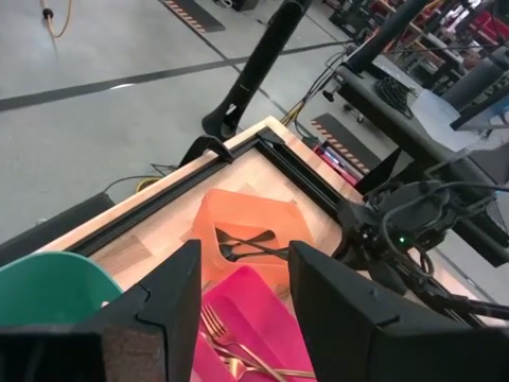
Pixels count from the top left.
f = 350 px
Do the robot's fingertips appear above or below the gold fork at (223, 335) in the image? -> above
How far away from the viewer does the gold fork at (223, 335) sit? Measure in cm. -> around 44.4 centimetres
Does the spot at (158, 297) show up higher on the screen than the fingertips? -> no
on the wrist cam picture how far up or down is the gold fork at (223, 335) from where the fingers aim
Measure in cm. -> down 26.8 centimetres
